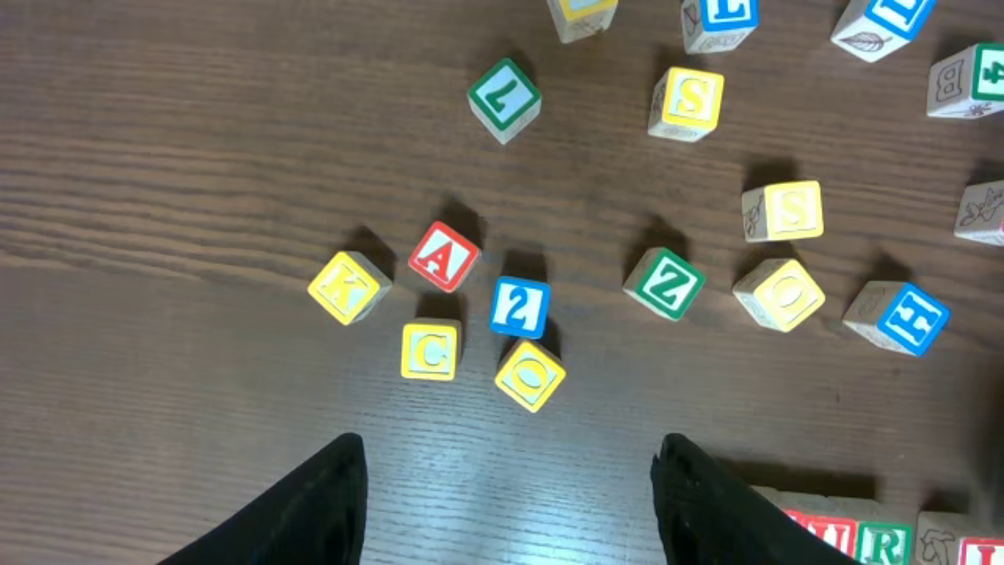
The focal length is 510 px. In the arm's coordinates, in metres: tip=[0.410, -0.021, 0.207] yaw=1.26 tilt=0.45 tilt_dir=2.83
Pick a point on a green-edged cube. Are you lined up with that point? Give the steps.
Green-edged cube: at (664, 283)
Where the gripper would land: (504, 336)
Offset right in the picture ≈ 0.086 m
Offset up in the picture ≈ 0.033 m
Picture right, in the arm's axes = (cos(yaw), sin(yaw)) = (cos(1.26), sin(1.26)) = (0.306, 0.952)
Picture up, in the arm's axes = (-sin(yaw), cos(yaw)) = (-0.952, 0.306)
Move = offset right * picture right + offset up * picture up = 0.086 * (0.306, 0.952) + 0.033 * (-0.952, 0.306) = (-0.005, 0.092) m
New position = tip + move = (0.410, -0.021) + (-0.005, 0.092) = (0.405, 0.071) m
Distance to move = sqrt((-0.005)^2 + 0.092^2) = 0.092 m
Lined up (within 0.02 m)? 0.092 >= 0.02, so no
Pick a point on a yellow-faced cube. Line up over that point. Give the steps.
Yellow-faced cube: at (531, 374)
Where the gripper would land: (504, 336)
Offset right in the picture ≈ 0.015 m
Offset up in the picture ≈ -0.017 m
Picture right, in the arm's axes = (cos(yaw), sin(yaw)) = (cos(1.26), sin(1.26)) = (0.306, 0.952)
Picture up, in the arm's axes = (-sin(yaw), cos(yaw)) = (-0.952, 0.306)
Move = offset right * picture right + offset up * picture up = 0.015 * (0.306, 0.952) + (-0.017) * (-0.952, 0.306) = (0.021, 0.009) m
New position = tip + move = (0.410, -0.021) + (0.021, 0.009) = (0.431, -0.012) m
Distance to move = sqrt(0.021^2 + 0.009^2) = 0.023 m
Lined up before the move (within 0.02 m)? 0.023 >= 0.02, so no
